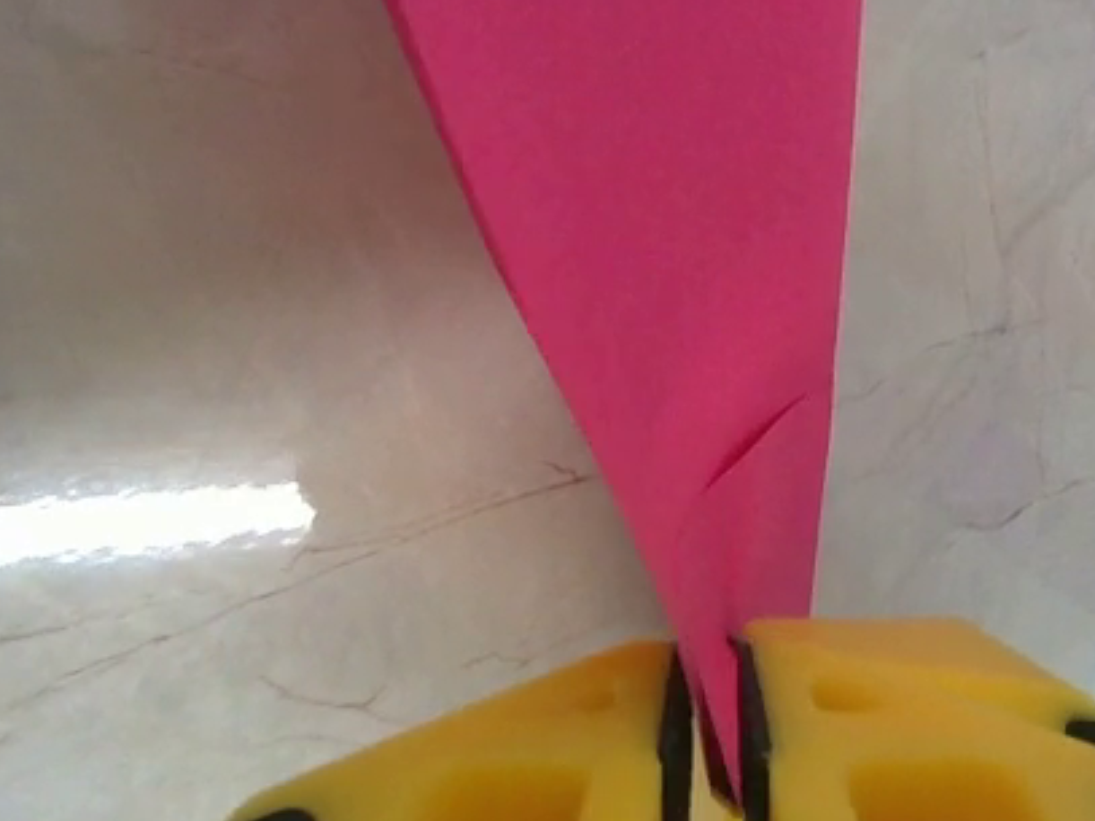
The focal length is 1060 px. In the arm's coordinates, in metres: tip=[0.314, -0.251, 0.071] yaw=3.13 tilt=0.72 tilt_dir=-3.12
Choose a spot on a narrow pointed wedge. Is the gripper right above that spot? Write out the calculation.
Narrow pointed wedge: at (641, 49)
Spot straight below the gripper: (430, 451)
Offset right in the picture ≈ 0.030 m
Offset up in the picture ≈ 0.045 m
Picture right, in the arm's axes = (cos(yaw), sin(yaw)) = (cos(3.13), sin(3.13)) = (-1.000, 0.012)
Picture up, in the arm's axes = (-sin(yaw), cos(yaw)) = (-0.012, -1.000)
Move = offset right * picture right + offset up * picture up = 0.030 * (-1.000, 0.012) + 0.045 * (-0.012, -1.000) = (-0.031, -0.045) m
Goal = tip + move = (0.314, -0.251) + (-0.031, -0.045) = (0.283, -0.296) m
Length of the move = sqrt((-0.031)^2 + (-0.045)^2) = 0.055 m
Lined up (within 0.02 m)? 0.055 >= 0.02, so no
